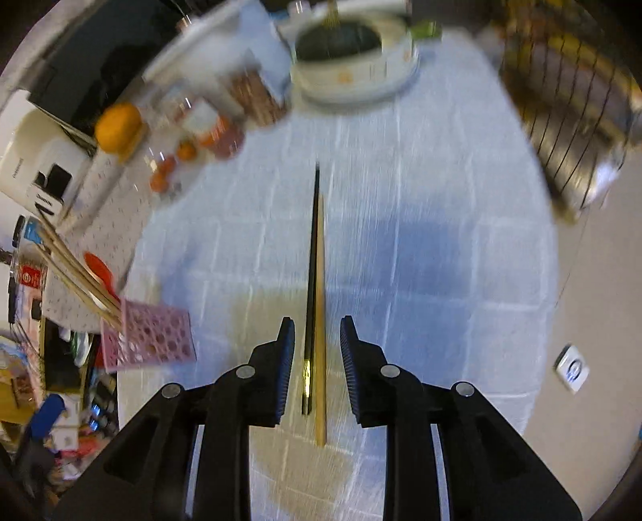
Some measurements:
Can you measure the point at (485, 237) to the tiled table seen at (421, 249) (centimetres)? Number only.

5.9

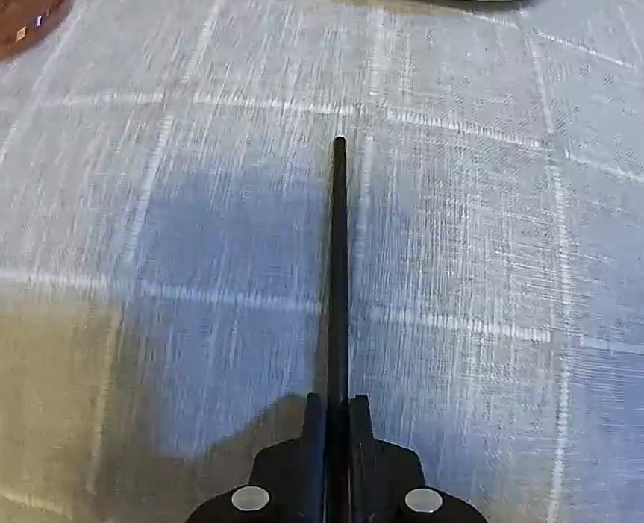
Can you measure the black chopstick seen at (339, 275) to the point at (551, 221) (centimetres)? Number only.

7.7

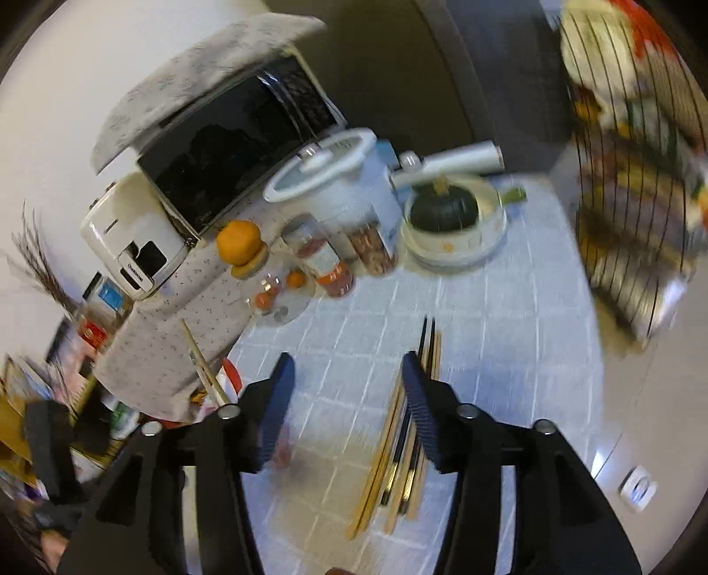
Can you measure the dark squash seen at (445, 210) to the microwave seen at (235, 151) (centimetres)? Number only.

46.9

